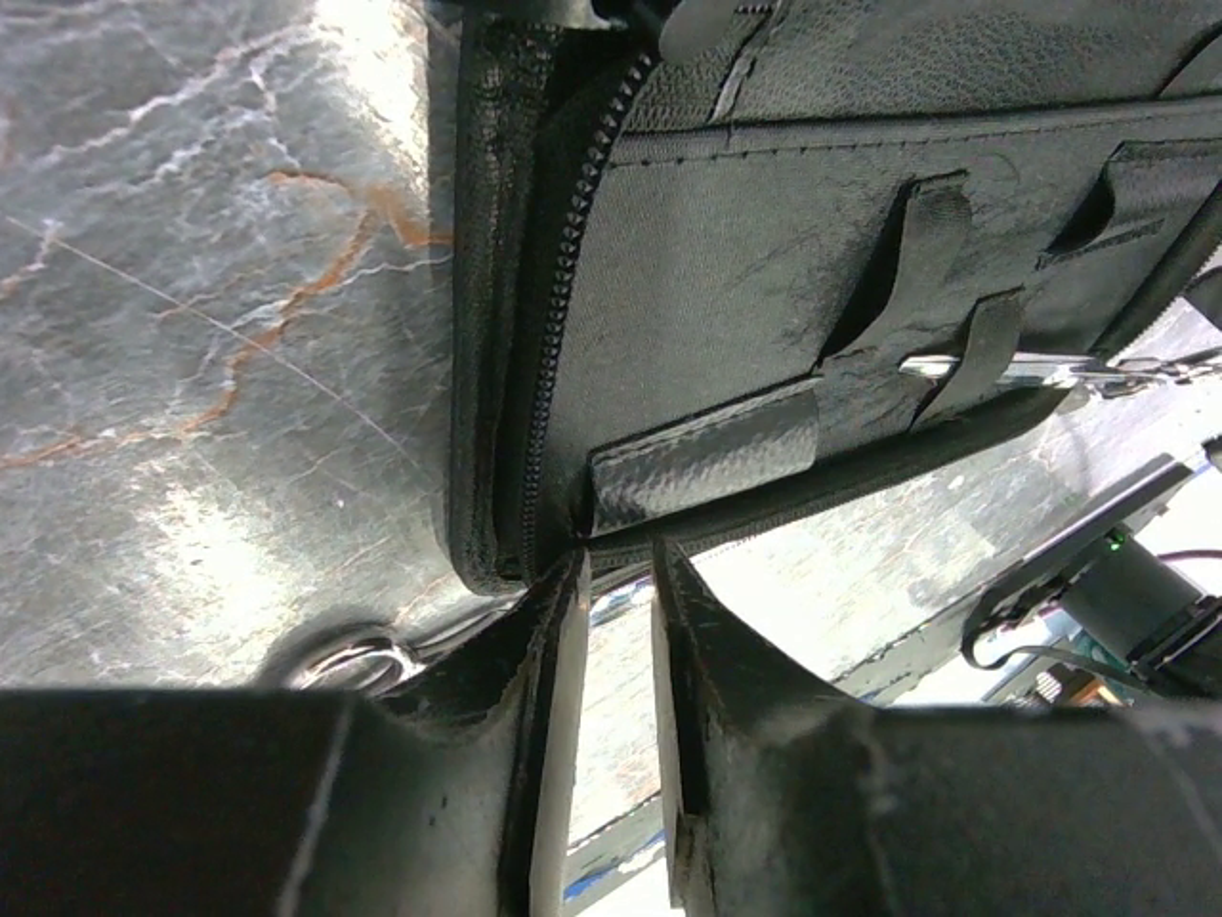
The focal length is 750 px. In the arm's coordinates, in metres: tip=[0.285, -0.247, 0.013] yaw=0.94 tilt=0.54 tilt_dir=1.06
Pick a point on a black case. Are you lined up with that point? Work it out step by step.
Black case: at (715, 243)
Where the gripper would land: (614, 555)
Offset right in the image ≈ 0.019 m
Offset up in the image ≈ 0.064 m
Image right, in the arm's axes = (cos(yaw), sin(yaw)) = (cos(0.94), sin(0.94)) = (0.590, 0.808)
Image up, in the arm's axes = (-sin(yaw), cos(yaw)) = (-0.808, 0.590)
Move = offset right × image right + offset up × image up = 0.019 × (0.590, 0.808) + 0.064 × (-0.808, 0.590) = (-0.041, 0.053) m
New position = tip + move = (0.285, -0.247) + (-0.041, 0.053) = (0.244, -0.194) m
Distance to move = √((-0.041)² + 0.053²) = 0.067 m
Lined up (within 0.02 m)? 0.067 ≥ 0.02, so no
